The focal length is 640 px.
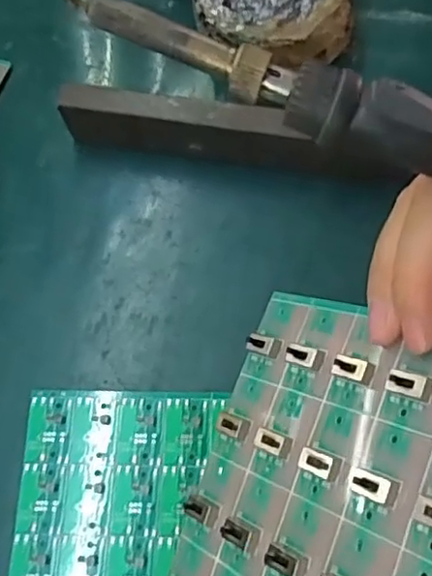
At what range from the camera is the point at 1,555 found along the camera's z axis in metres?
0.284

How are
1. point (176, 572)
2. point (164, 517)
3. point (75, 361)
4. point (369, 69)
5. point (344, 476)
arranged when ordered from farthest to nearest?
point (369, 69) > point (75, 361) > point (164, 517) > point (176, 572) > point (344, 476)

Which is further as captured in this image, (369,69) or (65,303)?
(369,69)

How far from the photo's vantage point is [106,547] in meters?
0.281

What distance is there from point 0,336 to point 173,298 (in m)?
0.084

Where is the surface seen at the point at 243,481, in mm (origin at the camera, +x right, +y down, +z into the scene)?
(9, 65, 214)

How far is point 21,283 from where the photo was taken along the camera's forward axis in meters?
0.325

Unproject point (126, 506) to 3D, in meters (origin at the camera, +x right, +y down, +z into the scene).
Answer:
(-0.039, 0.097, 0.286)

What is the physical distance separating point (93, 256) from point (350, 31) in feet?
0.616

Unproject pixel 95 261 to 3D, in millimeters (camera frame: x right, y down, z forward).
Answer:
(-60, -13, 330)

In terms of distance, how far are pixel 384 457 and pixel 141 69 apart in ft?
0.885

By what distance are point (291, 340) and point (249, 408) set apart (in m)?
0.028

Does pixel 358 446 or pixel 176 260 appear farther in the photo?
pixel 176 260

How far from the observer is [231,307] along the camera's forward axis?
0.313m

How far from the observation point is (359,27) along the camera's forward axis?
36.5 cm

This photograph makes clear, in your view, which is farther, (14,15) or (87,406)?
(14,15)

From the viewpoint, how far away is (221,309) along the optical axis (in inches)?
12.37

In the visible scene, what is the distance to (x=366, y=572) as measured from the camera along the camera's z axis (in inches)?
6.68

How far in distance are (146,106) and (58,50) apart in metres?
0.086

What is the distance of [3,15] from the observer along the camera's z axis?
0.386 metres

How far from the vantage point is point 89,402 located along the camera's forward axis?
11.91 inches

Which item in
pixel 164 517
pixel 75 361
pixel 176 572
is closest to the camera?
pixel 176 572

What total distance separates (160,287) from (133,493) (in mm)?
99
